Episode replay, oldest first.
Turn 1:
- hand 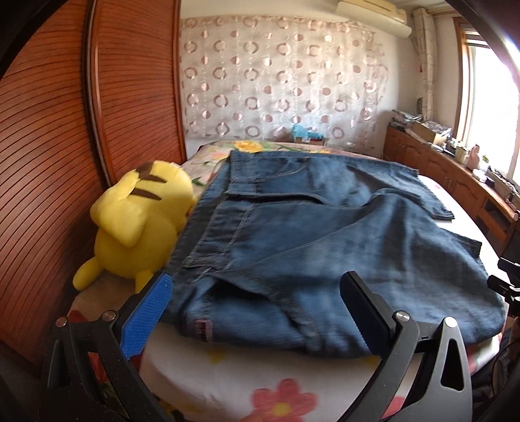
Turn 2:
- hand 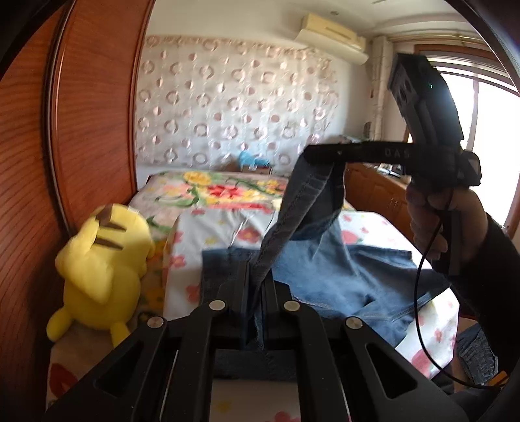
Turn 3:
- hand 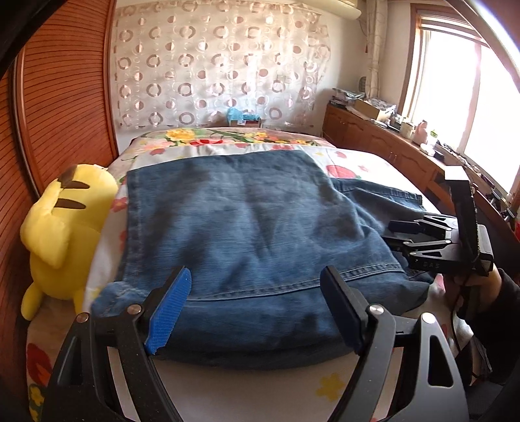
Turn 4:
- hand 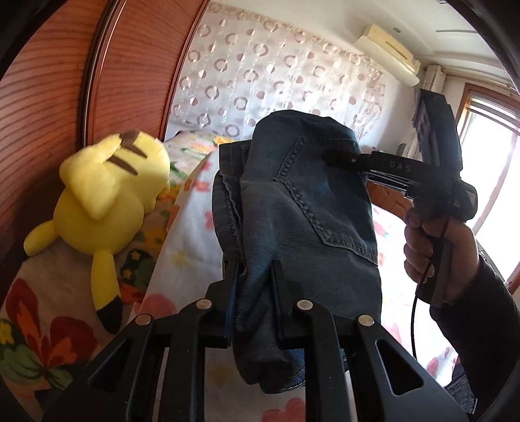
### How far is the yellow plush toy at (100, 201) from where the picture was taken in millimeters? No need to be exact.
283

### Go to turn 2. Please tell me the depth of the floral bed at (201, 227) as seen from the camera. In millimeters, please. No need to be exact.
415

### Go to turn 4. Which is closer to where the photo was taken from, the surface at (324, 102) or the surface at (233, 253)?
surface at (233, 253)

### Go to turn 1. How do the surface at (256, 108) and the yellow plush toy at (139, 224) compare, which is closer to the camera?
yellow plush toy at (139, 224)

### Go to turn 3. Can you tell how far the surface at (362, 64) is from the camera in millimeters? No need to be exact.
1502

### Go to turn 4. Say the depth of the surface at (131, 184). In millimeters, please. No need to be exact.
406

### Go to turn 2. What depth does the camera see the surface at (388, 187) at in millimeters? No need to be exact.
1431

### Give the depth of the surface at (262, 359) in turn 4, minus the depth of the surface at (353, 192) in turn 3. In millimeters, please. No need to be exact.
-230

